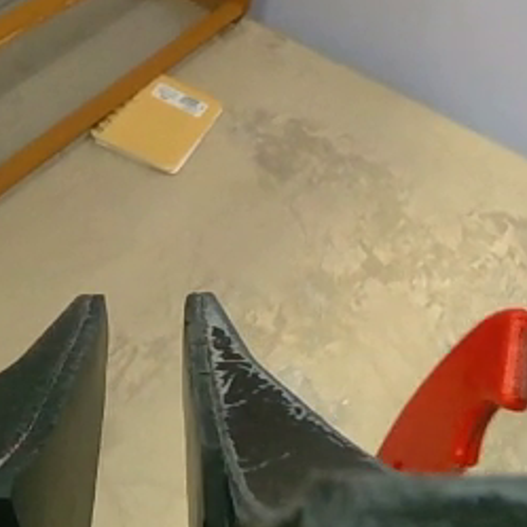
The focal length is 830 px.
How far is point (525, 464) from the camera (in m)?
0.548
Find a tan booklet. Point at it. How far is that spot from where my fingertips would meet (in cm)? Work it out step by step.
Where the fingertips would meet: at (144, 313), depth ≈ 14.8 cm
Tan booklet: at (168, 119), depth ≈ 73.6 cm
Forward = object depth - fingertip depth = 73.6 - 14.8 = 58.8 cm
Right of the fingertips ≈ -1.2 cm
Down from the fingertips ≈ -7.4 cm
Total distance = sqrt(forward^2 + right^2 + down^2) = sqrt(58.8^2 + (-1.2)^2 + (-7.4)^2) = 59.3 cm
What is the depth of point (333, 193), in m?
0.708
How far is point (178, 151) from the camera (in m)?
0.711
